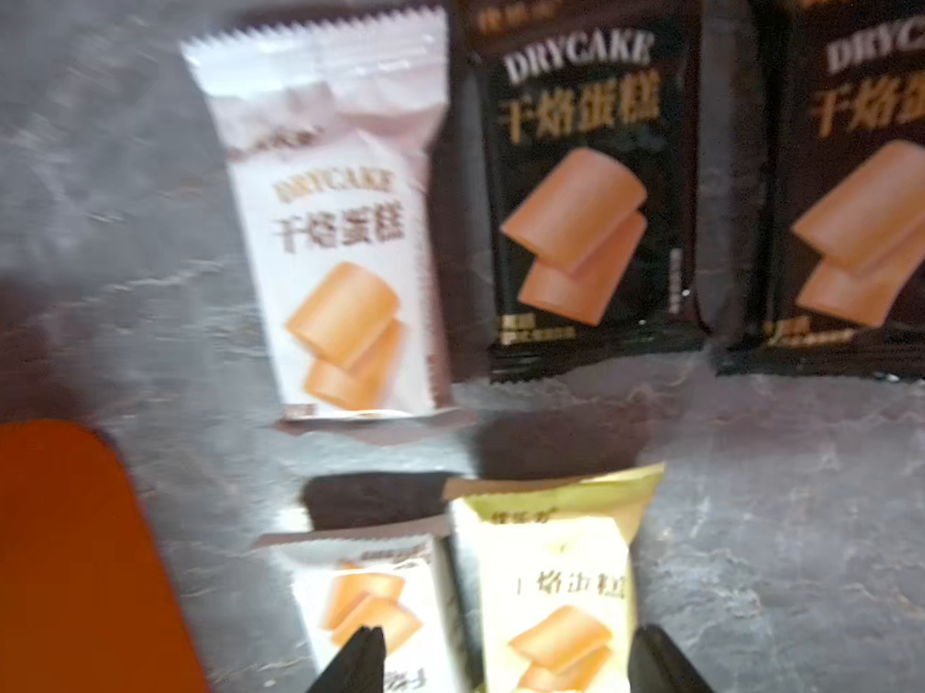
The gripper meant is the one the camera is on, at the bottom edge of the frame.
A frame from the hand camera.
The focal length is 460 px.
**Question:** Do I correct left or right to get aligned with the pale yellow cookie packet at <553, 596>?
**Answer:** right

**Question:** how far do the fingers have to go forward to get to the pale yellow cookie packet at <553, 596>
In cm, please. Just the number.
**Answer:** 2.7

